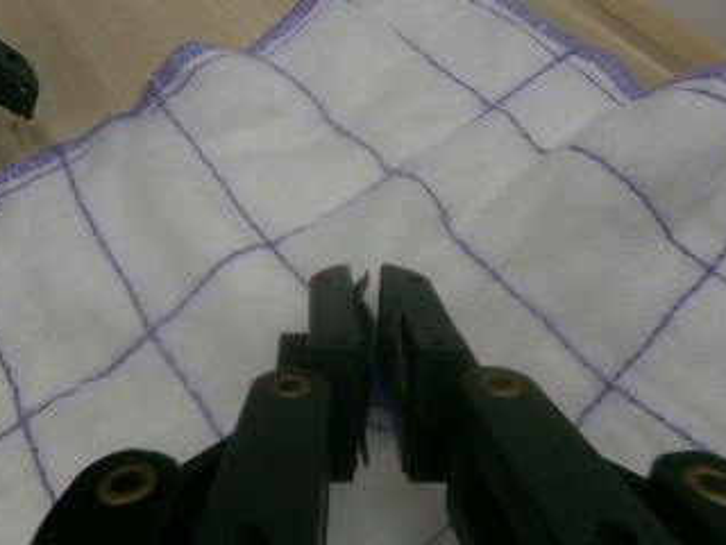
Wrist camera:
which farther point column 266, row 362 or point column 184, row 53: point column 184, row 53
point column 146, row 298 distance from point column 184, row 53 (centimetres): 10.2
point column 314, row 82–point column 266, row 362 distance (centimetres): 10.3
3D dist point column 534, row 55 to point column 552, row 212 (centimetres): 6.4
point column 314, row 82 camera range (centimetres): 17.7
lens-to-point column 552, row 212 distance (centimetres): 15.2
